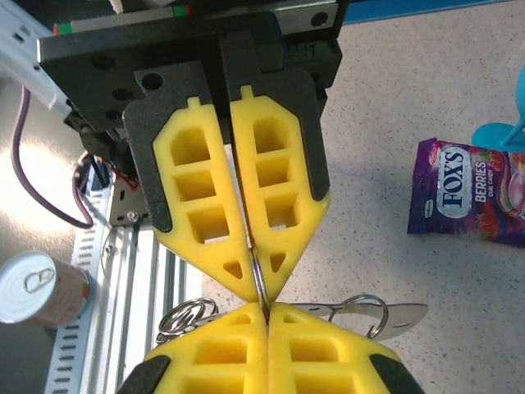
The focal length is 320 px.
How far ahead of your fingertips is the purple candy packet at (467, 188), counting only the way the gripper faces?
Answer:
approx. 10.6 inches
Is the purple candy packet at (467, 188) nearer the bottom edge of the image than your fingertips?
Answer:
no
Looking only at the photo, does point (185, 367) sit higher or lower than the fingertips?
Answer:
lower
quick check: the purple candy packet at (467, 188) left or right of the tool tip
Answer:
right
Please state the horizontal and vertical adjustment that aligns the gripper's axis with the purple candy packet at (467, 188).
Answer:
right: 9.2 inches and down: 3.1 inches
